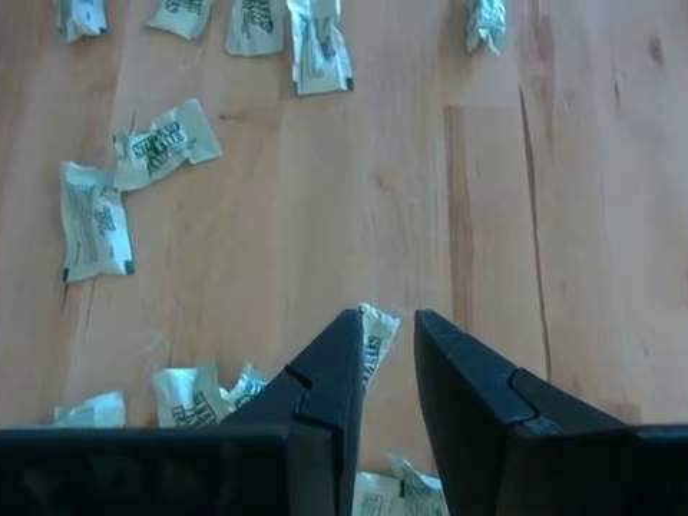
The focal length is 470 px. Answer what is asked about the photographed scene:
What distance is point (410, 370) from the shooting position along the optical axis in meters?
0.216

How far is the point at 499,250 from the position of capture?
0.232 metres

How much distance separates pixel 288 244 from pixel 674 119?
0.225 m

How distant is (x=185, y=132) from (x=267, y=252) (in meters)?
0.077

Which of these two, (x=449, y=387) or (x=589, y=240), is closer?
(x=449, y=387)

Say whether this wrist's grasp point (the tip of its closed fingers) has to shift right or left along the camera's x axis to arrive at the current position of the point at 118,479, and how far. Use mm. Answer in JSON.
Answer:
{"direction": "left", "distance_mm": 29}

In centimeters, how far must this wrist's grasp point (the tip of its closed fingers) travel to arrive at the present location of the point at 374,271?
11.9

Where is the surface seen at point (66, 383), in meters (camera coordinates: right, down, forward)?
(-0.124, 0.056, 0.210)

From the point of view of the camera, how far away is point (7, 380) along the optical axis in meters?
0.210

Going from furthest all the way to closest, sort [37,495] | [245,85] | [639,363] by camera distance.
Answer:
1. [245,85]
2. [639,363]
3. [37,495]

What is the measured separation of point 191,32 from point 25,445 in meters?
0.270

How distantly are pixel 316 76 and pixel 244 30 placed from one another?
0.049 metres

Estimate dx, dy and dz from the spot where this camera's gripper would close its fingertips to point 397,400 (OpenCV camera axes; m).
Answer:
(0.012, 0.047, 0.103)

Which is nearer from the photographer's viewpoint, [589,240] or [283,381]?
[283,381]

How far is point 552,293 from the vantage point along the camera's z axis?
0.227 metres

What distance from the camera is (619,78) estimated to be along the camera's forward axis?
26.0 centimetres

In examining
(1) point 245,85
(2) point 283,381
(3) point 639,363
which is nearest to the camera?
(2) point 283,381

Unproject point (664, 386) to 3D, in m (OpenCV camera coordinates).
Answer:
(0.152, 0.061, 0.217)

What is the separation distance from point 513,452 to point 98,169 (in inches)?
9.26

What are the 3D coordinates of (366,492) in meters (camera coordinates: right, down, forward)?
(0.010, 0.100, 0.198)

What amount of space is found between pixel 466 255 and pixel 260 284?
0.102m

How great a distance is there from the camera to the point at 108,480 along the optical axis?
0.035 meters

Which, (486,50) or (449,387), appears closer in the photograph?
(449,387)

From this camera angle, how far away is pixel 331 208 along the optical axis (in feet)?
0.772

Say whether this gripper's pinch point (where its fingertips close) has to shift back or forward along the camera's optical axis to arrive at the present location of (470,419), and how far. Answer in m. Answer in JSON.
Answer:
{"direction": "back", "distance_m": 0.036}

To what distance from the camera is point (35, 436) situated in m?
0.035

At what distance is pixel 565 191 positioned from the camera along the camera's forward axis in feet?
0.792
